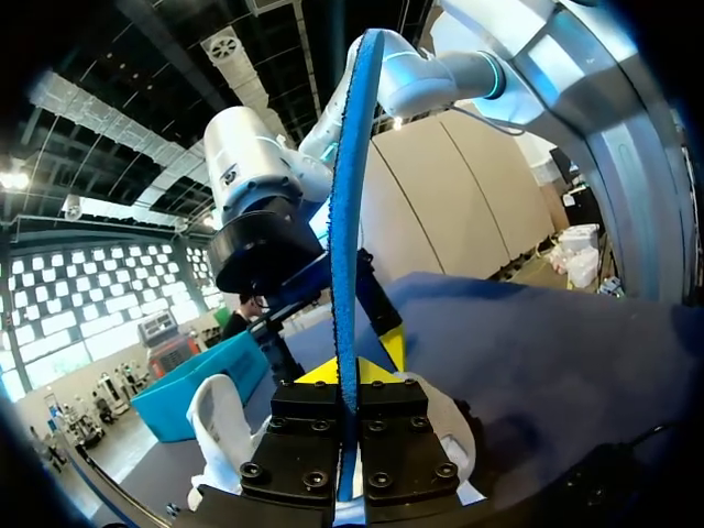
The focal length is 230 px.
camera depth of point 438,229: 7.0 ft.
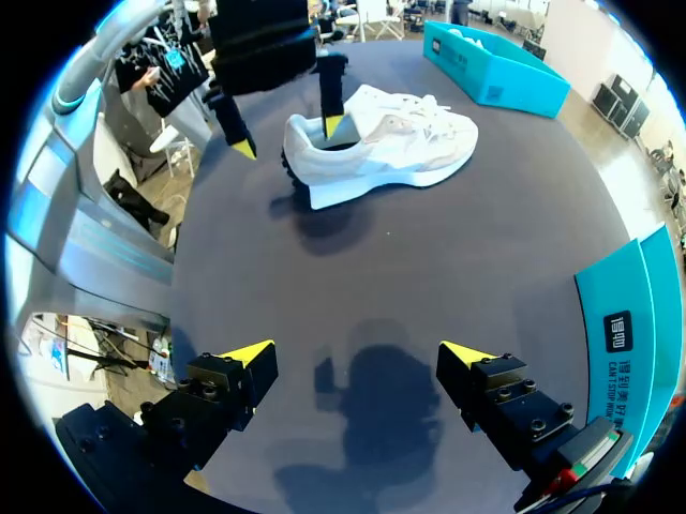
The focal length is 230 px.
camera depth of point 418,179: 0.9 ft.
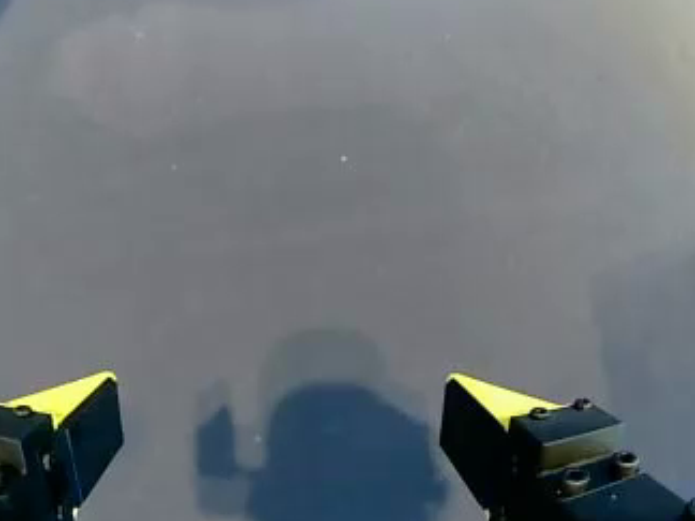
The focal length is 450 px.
camera depth of point 357,346: 0.8 ft.
